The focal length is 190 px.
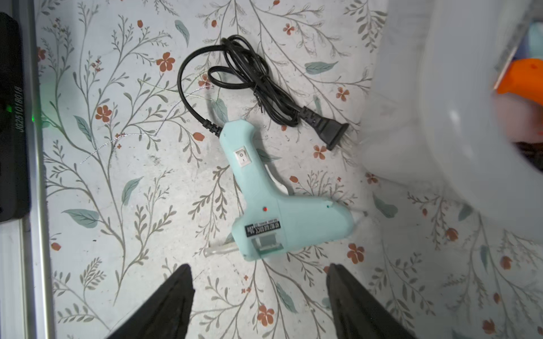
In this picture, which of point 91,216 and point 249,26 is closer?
point 91,216

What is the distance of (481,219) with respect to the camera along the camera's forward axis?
178 millimetres

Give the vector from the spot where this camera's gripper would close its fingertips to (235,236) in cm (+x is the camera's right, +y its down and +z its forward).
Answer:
(-2.3, 0.2, 5.8)

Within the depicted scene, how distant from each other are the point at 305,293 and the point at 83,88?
0.930 feet

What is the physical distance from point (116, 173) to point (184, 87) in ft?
0.330

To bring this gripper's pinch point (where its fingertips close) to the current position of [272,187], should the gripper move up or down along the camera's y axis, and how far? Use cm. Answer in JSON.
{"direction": "up", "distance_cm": 3.4}

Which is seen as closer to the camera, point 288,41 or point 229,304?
point 229,304

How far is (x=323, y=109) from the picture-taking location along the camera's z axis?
0.629ft

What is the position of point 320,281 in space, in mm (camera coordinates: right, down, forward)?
(51, 96, 170)

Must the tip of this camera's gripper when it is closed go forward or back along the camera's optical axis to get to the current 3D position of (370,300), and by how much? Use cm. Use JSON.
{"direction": "back", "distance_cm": 2.7}

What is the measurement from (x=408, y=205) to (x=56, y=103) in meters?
0.356

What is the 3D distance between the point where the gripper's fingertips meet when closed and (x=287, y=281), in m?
0.090

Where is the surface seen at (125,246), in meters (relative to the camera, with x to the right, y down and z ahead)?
(-0.125, 0.068, 0.172)

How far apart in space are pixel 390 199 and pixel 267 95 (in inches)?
5.88

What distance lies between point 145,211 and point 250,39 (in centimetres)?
19.1

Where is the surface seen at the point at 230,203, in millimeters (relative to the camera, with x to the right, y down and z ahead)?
(-31, 33, 178)

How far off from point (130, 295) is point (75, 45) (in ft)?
0.785

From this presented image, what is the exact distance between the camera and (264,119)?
19.0cm

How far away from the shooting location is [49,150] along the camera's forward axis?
0.183 metres

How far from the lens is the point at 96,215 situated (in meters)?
0.175

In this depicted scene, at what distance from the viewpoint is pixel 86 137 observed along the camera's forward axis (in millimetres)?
185

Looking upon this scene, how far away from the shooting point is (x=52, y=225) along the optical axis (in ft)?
0.569

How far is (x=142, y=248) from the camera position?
6.77 inches

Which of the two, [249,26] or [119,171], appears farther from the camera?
[249,26]

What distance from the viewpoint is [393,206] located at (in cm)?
17.9
